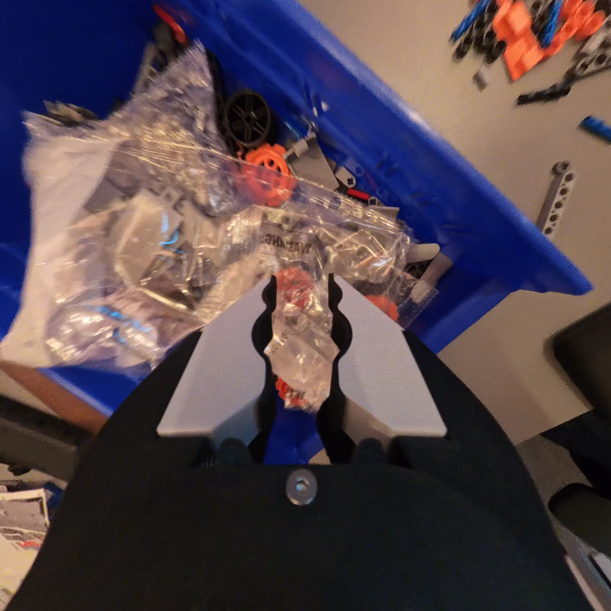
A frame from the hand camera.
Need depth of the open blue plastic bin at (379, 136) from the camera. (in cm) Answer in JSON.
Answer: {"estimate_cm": 10.9}
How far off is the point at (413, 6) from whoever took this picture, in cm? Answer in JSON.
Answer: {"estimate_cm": 15.4}
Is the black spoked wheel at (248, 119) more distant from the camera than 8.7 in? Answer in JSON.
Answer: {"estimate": false}
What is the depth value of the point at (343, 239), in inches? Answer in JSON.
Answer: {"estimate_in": 6.0}
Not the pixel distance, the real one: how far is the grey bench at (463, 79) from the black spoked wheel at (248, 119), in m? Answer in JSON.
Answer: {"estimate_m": 0.137}
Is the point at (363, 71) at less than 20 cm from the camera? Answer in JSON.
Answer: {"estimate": true}
